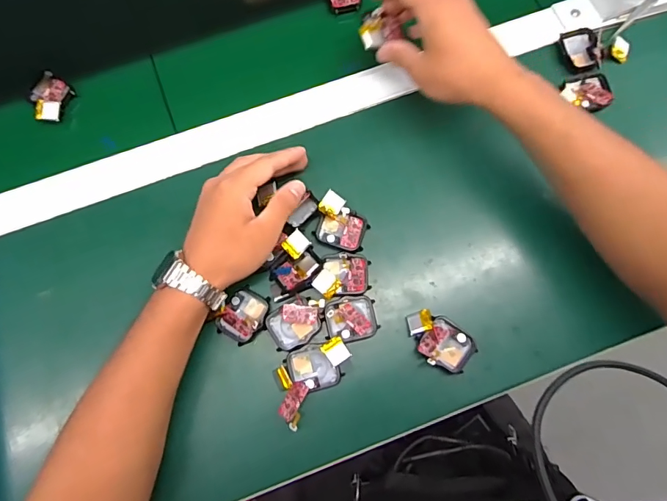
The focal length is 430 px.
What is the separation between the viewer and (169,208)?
0.42 m

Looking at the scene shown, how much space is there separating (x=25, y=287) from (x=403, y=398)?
13.95 inches

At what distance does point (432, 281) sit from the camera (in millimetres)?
398

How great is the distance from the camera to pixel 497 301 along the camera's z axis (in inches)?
15.50

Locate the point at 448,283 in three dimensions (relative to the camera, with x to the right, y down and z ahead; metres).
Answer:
(0.106, 0.031, 0.398)

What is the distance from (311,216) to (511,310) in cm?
20.0

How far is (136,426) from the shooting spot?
0.32 m

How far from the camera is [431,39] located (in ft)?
1.16

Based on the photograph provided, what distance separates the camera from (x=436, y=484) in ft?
1.36

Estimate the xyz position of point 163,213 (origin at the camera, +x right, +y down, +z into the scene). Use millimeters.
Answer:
(-163, -36, 418)

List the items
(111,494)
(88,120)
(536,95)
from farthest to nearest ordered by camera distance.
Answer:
(88,120)
(536,95)
(111,494)

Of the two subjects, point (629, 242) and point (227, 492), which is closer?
point (629, 242)

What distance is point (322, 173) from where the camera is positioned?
0.42m

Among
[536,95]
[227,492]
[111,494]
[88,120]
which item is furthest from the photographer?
[88,120]

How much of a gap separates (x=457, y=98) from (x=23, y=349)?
17.16 inches

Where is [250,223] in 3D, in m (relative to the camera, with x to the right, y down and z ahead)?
(-0.066, -0.021, 0.347)

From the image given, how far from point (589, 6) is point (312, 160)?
1.100 feet

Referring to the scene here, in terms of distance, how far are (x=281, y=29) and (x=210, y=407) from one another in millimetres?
388

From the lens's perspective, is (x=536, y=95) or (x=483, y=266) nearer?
(x=536, y=95)

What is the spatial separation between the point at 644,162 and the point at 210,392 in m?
0.38

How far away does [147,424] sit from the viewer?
1.074 feet

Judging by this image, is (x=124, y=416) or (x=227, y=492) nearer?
(x=124, y=416)

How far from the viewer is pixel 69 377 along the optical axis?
0.39 metres
